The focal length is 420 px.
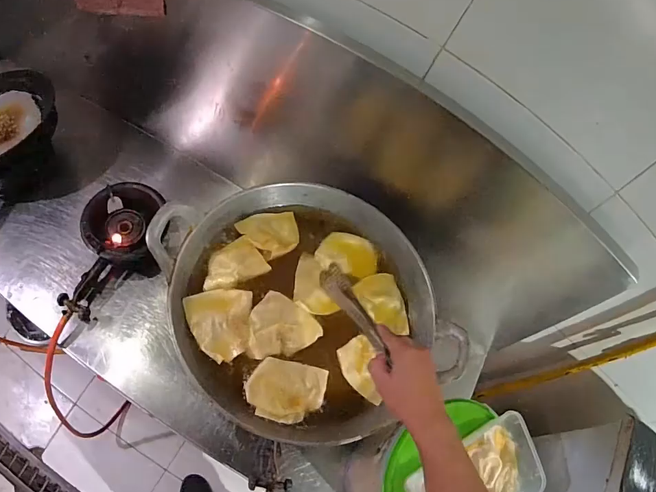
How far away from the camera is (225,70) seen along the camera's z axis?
3.894 feet

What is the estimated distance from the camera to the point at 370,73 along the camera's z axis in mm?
1073

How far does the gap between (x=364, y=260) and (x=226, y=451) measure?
18.92 inches

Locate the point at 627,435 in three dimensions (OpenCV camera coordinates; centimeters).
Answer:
(76.3, 42.0, 77.2)

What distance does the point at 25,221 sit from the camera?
2.787 feet

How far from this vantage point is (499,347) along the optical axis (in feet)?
3.536

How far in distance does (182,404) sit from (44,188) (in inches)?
25.45

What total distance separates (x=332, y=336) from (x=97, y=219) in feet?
1.868

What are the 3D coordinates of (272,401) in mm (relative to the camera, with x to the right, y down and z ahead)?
(-85, 241, 623)

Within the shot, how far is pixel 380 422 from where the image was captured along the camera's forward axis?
643mm

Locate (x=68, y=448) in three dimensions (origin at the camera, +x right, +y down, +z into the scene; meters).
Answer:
(-0.925, 0.703, 1.174)

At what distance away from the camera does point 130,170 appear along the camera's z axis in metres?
1.040

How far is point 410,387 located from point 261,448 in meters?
0.417

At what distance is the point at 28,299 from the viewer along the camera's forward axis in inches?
30.09

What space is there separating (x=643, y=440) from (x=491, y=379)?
1.751ft

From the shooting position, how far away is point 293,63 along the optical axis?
3.819 ft

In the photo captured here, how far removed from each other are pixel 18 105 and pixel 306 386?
96.6cm

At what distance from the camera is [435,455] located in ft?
1.455
